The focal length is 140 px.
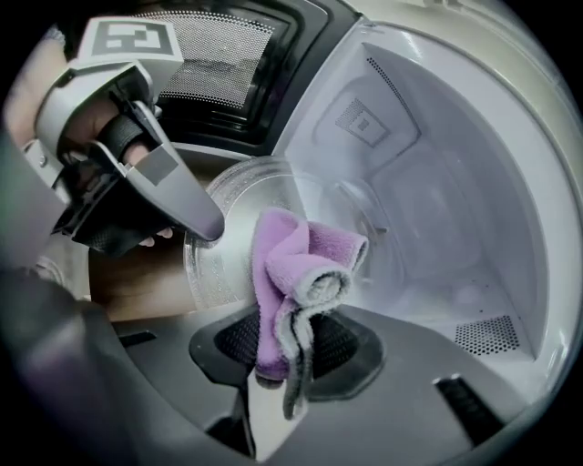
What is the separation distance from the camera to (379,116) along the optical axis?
0.178 meters

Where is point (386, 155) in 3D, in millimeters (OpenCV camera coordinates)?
(221, -180, 260)

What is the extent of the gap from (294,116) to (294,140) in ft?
0.117

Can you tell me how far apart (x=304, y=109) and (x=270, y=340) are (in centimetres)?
24.7

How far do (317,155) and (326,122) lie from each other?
5.7 centimetres

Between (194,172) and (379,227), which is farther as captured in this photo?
(379,227)

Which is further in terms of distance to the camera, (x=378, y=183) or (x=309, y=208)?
(x=378, y=183)

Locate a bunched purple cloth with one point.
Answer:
(296, 259)

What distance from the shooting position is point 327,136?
0.207 m

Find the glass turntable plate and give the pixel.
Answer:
(227, 233)

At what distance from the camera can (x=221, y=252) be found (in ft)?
0.423

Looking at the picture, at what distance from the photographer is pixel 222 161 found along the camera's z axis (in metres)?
0.195

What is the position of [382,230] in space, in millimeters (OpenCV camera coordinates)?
(192, -3, 263)

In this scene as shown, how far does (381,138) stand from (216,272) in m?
0.375

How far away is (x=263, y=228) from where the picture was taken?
111 millimetres

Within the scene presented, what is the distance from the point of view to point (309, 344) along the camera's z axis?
3.38 inches

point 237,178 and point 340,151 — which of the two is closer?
point 237,178

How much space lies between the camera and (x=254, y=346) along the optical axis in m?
0.090

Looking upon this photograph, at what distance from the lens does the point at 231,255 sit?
13.2 cm
